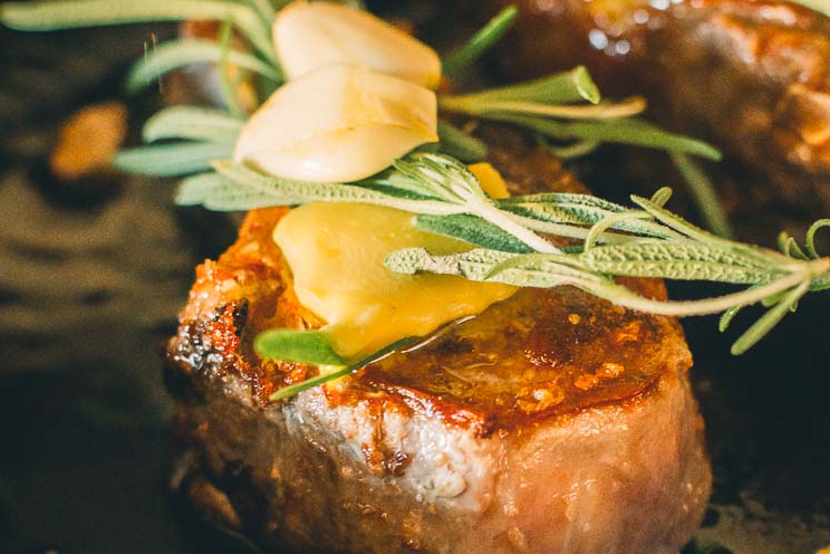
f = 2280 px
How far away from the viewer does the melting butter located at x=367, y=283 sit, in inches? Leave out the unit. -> 11.2
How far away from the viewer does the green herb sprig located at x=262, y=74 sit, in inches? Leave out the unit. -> 12.8
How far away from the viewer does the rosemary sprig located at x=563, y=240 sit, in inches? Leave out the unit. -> 11.6
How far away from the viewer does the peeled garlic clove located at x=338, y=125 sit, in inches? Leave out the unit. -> 11.7
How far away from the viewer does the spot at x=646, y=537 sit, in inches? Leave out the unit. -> 11.5
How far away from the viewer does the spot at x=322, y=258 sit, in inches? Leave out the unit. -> 11.3
